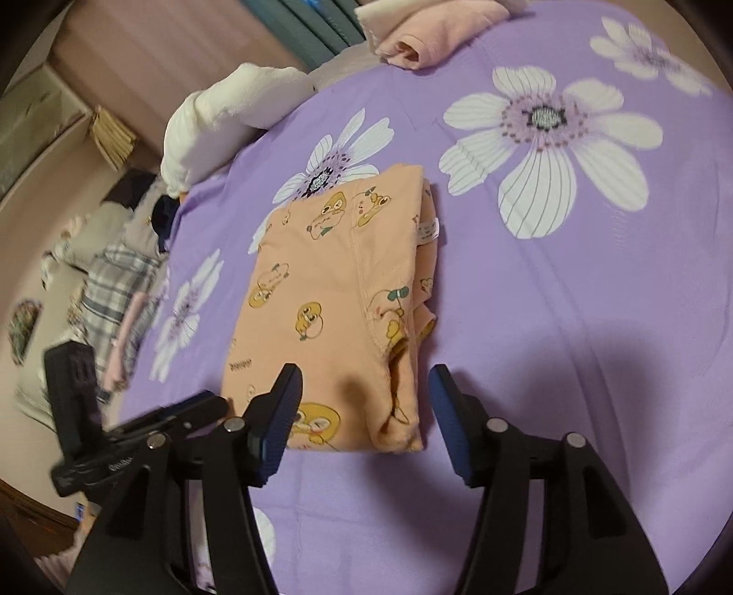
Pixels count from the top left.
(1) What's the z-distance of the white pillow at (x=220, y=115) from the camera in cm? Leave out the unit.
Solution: 40.1
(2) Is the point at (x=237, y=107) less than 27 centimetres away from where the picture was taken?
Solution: no
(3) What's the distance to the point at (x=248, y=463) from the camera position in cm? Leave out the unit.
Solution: 6.6
